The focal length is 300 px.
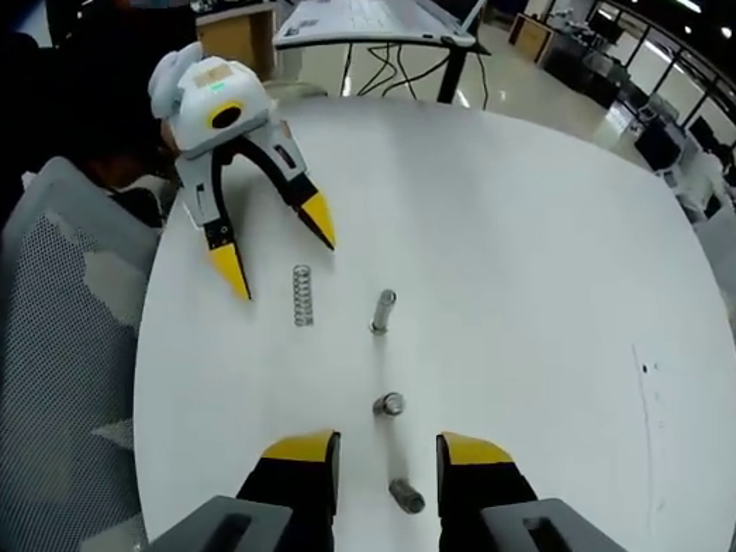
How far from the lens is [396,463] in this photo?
0.197 meters

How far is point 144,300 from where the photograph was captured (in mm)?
256

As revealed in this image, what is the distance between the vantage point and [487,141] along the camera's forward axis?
41.1 centimetres

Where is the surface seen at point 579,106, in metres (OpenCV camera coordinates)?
(2.731, -2.368, 2.741)

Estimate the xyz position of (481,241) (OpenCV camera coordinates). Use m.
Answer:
(0.124, -0.040, 0.308)

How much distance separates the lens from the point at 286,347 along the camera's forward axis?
0.236m

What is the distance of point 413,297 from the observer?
0.879ft

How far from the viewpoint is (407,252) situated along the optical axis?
0.291m

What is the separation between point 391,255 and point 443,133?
0.816ft

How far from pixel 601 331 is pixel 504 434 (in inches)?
7.27

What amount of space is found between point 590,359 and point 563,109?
366.3 cm

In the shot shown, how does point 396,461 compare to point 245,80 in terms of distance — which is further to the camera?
point 396,461

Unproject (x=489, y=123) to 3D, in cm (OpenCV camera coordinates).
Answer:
(20.7, -27.4, 44.4)

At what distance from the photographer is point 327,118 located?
399 mm

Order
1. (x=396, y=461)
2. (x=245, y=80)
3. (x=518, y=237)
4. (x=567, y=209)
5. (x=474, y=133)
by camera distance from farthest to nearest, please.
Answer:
(x=474, y=133)
(x=567, y=209)
(x=518, y=237)
(x=396, y=461)
(x=245, y=80)

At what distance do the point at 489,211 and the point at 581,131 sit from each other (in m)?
3.250

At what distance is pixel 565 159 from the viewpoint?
43.1cm

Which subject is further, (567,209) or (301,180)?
(567,209)

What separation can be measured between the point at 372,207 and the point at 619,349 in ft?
1.133

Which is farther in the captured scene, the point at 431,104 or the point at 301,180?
the point at 431,104

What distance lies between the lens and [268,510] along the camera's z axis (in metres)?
0.052

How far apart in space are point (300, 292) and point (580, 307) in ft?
1.008

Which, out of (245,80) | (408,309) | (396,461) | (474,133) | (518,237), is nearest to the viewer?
(245,80)
